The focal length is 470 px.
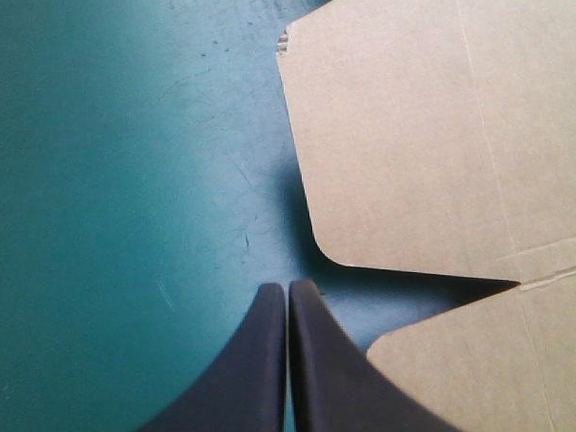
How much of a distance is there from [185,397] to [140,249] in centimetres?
22.0

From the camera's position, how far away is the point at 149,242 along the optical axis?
11.08 inches

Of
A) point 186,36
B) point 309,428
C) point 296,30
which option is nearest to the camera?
point 309,428

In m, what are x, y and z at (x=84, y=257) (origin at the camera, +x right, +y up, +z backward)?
(-0.118, -0.024, -0.276)

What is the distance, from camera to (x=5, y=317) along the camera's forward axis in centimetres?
26.3

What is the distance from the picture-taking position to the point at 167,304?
0.271m

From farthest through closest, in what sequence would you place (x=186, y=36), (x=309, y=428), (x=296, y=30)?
(x=186, y=36) → (x=296, y=30) → (x=309, y=428)

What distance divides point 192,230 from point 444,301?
155 millimetres

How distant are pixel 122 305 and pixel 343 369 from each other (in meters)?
0.218

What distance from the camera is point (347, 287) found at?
282mm

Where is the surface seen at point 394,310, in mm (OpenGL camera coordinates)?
(62, -55, -280)

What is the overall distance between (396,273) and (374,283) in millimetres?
15

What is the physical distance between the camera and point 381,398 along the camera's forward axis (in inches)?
2.77

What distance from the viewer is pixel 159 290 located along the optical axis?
0.896ft

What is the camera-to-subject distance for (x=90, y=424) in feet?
0.820

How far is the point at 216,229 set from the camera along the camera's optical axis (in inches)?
11.29

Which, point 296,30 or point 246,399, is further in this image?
point 296,30

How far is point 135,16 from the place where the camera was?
0.330m

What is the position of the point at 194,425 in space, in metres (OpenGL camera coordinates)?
(-0.012, -0.027, -0.063)

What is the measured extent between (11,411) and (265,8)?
298 mm

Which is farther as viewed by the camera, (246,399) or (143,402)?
(143,402)

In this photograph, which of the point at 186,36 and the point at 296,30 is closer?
the point at 296,30

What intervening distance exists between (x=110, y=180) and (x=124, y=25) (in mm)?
118
